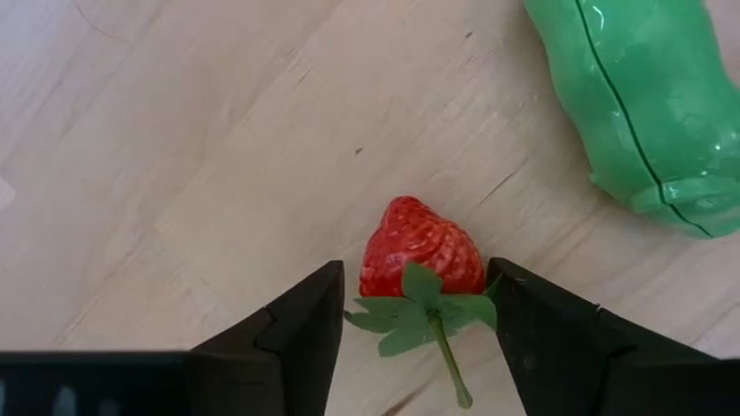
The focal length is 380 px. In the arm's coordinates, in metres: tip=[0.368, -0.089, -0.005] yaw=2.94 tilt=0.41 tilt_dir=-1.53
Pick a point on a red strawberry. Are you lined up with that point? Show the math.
Red strawberry: at (420, 238)
Spot straight below the gripper: (408, 277)
Error right in the picture ≈ 0.003 m
Error up in the picture ≈ 0.012 m
Picture right, in the arm's axes = (cos(yaw), sin(yaw)) = (cos(2.94), sin(2.94)) = (-0.980, 0.200)
Picture up, in the arm's axes = (-sin(yaw), cos(yaw)) = (-0.200, -0.980)
Move = error right * picture right + error up * picture up = 0.003 * (-0.980, 0.200) + 0.012 * (-0.200, -0.980) = (-0.005, -0.011) m
Target = tip + move = (0.368, -0.089) + (-0.005, -0.011) = (0.363, -0.100) m
Length of the move = sqrt((-0.005)^2 + (-0.011)^2) = 0.012 m
Lined up (within 0.02 m)? 0.012 < 0.02, so yes
